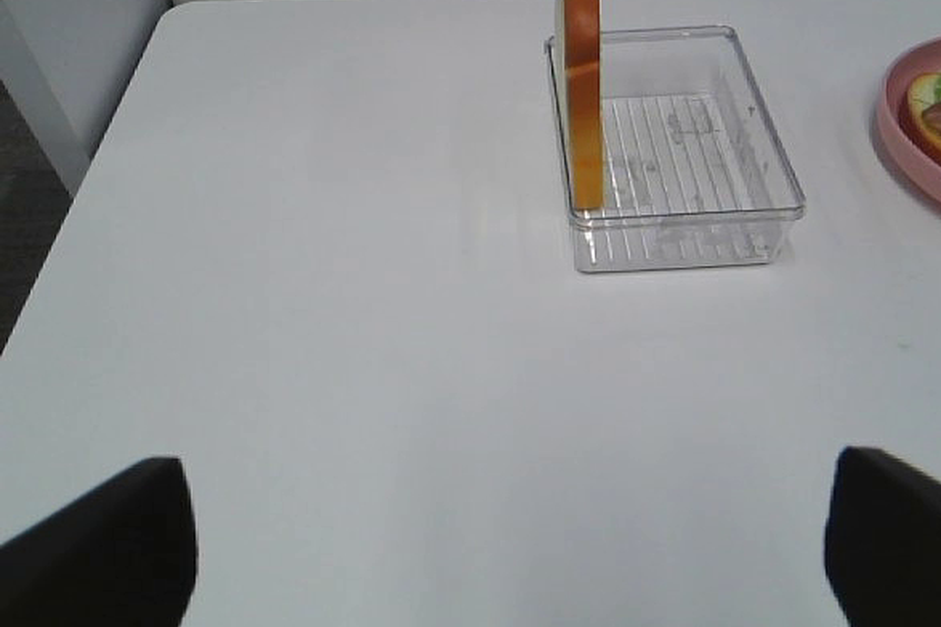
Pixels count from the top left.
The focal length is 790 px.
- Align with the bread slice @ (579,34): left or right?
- Going by the photo, right.
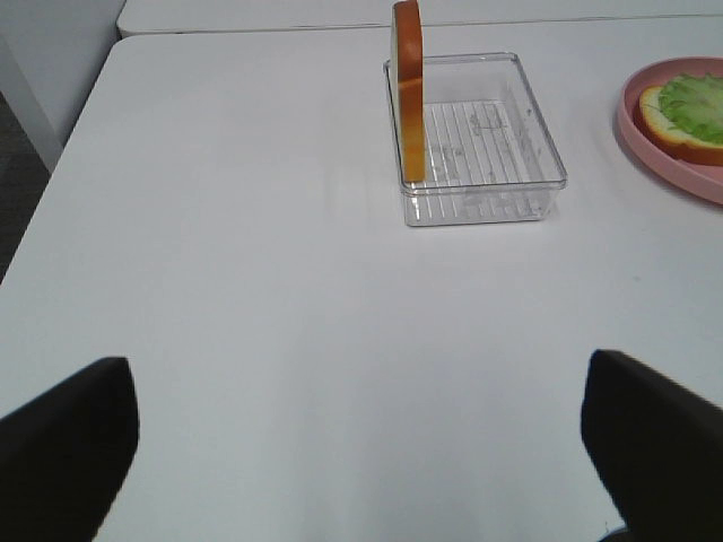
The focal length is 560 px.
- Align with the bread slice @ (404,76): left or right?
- Going by the photo, right.
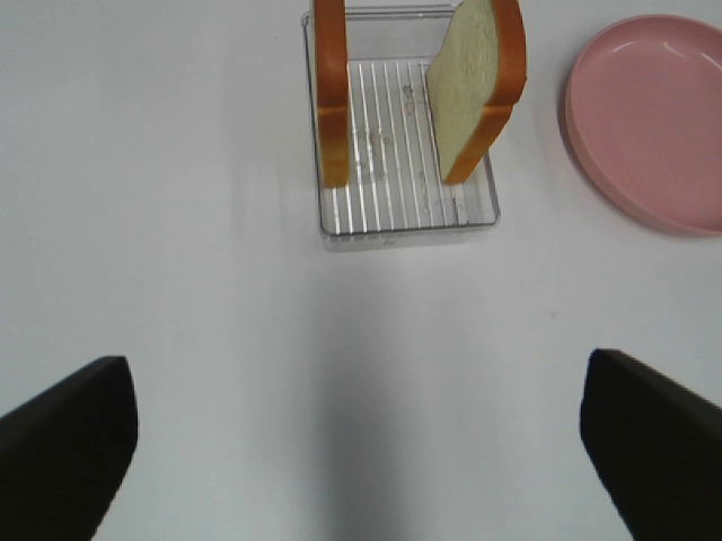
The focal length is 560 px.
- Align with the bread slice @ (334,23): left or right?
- Going by the photo, left.
